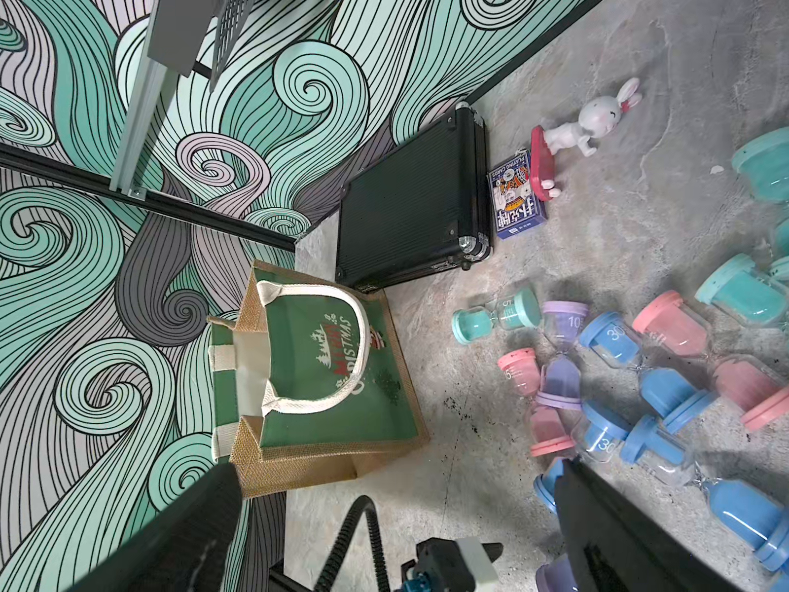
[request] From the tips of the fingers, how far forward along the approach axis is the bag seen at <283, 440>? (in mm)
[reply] Roughly 189 mm.
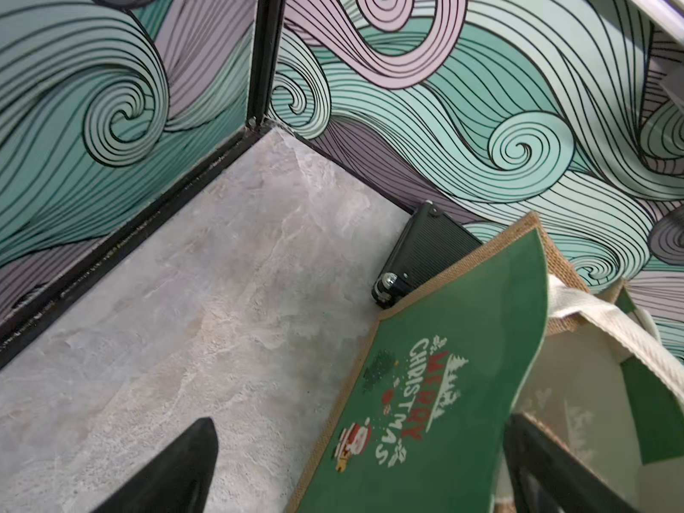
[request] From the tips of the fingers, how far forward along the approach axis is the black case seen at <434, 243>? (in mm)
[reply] Roughly 363 mm.
